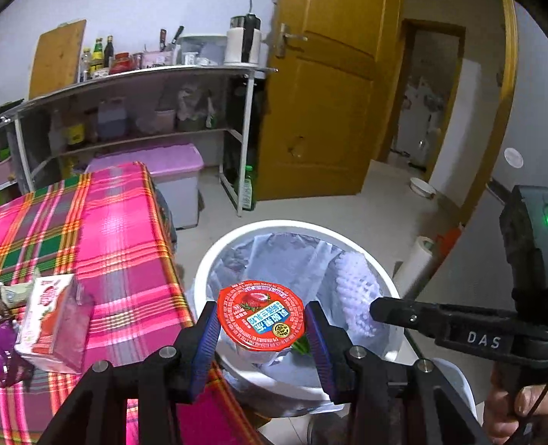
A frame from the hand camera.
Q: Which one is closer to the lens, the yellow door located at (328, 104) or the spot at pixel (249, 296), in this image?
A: The spot at pixel (249, 296).
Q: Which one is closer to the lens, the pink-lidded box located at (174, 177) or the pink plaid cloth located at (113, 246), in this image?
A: The pink plaid cloth.
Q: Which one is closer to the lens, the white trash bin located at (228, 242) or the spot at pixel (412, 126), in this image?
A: The white trash bin located at (228, 242).
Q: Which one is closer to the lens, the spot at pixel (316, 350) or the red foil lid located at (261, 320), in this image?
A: The spot at pixel (316, 350).
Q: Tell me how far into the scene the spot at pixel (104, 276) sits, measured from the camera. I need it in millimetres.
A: About 178 mm.
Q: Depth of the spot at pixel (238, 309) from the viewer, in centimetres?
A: About 11.3 cm.
